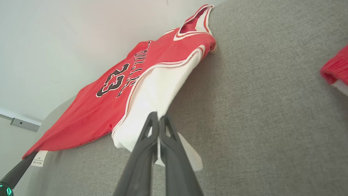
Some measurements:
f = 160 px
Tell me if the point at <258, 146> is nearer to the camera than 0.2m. yes
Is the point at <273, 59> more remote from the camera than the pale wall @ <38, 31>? no
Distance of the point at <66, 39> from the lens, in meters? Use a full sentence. The point at <66, 39> is at a depth of 0.479m.
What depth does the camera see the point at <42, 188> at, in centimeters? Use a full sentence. The point at <42, 188> is at a depth of 33.7cm.
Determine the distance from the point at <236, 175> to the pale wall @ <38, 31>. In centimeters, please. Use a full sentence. The direct distance between the point at <236, 175> and the pale wall @ <38, 31> works out to 62.3cm.
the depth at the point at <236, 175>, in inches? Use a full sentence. In camera coordinates, the point at <236, 175> has a depth of 5.7in.
